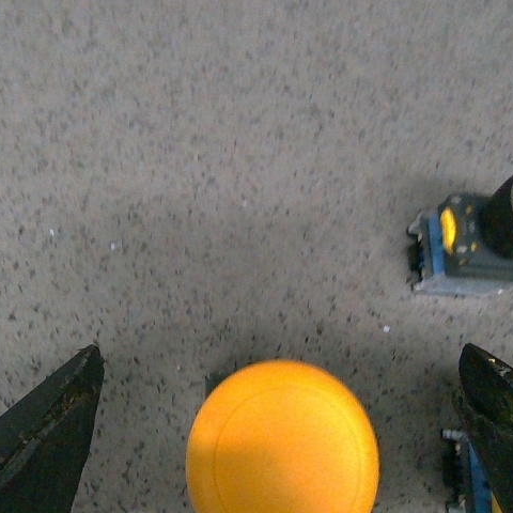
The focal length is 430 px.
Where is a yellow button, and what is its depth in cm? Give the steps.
Position in the image: (282, 440)
Endpoints: (189, 436), (374, 436)
Size in the image = 374 - 189 = 185 px
True size ≈ 3.8 cm
Depth = focal length × true size / size in the image = 430 × 3.8 / 185 = 8.8 cm
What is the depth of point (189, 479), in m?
0.082
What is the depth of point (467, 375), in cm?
9.3
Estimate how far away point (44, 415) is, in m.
0.074
